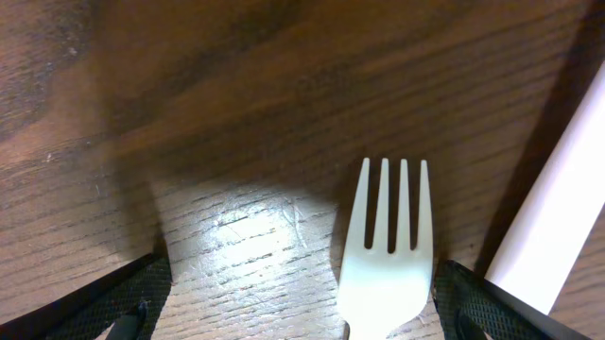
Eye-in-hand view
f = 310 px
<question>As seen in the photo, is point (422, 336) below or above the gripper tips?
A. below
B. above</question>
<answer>A. below</answer>
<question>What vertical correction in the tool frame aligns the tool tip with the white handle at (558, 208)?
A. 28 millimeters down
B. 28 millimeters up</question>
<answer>B. 28 millimeters up</answer>
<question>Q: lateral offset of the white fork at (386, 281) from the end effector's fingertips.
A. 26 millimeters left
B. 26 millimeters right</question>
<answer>B. 26 millimeters right</answer>
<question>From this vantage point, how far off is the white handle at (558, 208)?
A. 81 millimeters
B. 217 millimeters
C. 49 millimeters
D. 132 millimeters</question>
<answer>A. 81 millimeters</answer>
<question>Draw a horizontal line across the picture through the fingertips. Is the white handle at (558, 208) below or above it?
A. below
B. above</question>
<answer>B. above</answer>
